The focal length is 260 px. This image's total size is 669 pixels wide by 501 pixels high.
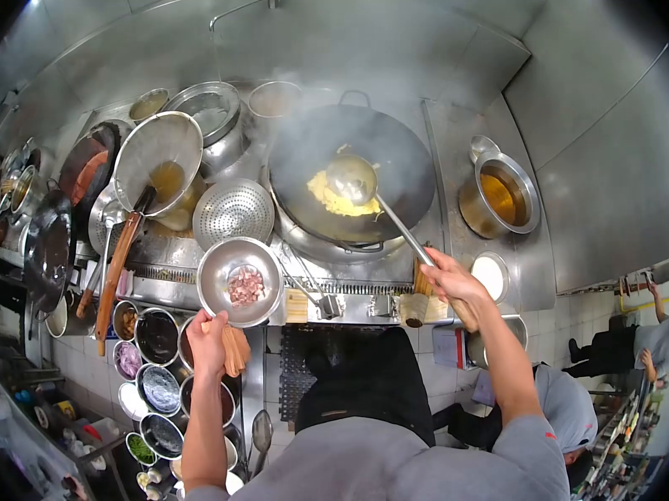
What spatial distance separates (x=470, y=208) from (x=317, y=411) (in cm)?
76.8

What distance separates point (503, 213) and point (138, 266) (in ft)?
4.127

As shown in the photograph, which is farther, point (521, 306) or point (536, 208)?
point (521, 306)

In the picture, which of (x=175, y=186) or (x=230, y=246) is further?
(x=175, y=186)

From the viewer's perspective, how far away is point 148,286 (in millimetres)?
627

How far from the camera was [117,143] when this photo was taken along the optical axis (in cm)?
63.0

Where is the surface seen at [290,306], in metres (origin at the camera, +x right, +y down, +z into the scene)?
(-0.118, 0.148, 0.667)

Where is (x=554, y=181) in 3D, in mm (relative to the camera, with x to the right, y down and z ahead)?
(773, -246, 628)

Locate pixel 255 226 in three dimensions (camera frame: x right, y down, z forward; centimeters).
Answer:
(-23.1, -7.1, 72.4)

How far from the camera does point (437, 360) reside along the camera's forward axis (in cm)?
139.5

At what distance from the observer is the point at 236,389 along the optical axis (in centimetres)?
59.0

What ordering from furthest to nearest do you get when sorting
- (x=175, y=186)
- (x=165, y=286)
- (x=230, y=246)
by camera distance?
(x=165, y=286), (x=175, y=186), (x=230, y=246)

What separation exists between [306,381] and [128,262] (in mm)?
1074

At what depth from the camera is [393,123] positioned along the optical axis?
0.658m

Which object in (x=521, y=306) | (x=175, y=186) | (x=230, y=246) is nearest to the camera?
(x=230, y=246)

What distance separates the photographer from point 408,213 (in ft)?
2.021

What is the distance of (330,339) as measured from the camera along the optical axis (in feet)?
4.592

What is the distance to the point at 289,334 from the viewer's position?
135.5cm

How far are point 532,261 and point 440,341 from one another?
855 millimetres

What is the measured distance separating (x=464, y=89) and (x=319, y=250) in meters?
0.924

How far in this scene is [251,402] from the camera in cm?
100.3

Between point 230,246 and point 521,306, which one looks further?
point 521,306

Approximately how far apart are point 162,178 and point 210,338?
465mm
